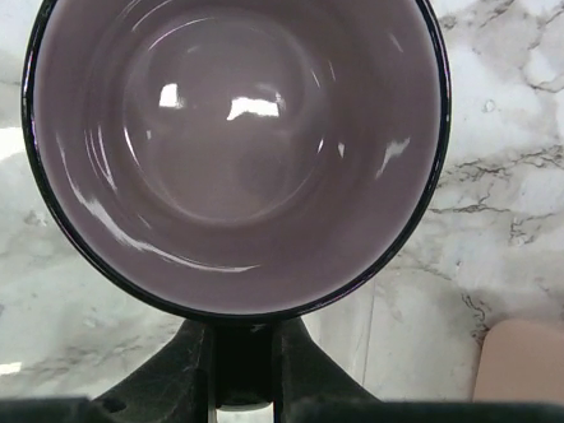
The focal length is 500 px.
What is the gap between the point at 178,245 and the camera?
12.4 cm

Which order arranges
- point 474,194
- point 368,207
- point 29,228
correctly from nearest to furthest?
point 368,207 < point 29,228 < point 474,194

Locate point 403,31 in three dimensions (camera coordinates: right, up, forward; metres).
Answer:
(0.027, 0.040, 0.114)

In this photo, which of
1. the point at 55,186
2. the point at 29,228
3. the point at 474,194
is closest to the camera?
the point at 55,186

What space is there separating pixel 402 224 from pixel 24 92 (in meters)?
0.082

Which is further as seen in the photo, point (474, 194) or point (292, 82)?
point (474, 194)

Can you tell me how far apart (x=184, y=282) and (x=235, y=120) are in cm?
4.8

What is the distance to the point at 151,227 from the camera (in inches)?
4.81

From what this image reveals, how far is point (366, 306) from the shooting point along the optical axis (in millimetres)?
262

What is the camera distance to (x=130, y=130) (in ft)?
0.417

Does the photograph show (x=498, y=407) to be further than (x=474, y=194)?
No

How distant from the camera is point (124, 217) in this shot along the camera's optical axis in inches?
4.56

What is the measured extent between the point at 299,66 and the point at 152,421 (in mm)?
101

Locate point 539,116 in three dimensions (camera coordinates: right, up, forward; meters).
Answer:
(0.141, 0.052, 0.278)

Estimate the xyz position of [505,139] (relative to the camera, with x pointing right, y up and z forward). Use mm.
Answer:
(121, 39, 274)

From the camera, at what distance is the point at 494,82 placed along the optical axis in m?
0.270

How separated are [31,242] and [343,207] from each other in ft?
0.523

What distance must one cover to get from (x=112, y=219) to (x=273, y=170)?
48 millimetres

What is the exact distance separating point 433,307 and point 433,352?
2.6 cm

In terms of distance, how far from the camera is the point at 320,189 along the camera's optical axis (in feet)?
0.452

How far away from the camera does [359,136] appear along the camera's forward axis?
0.133 metres

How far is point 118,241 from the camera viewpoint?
108 millimetres

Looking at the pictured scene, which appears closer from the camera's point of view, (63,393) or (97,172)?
(97,172)
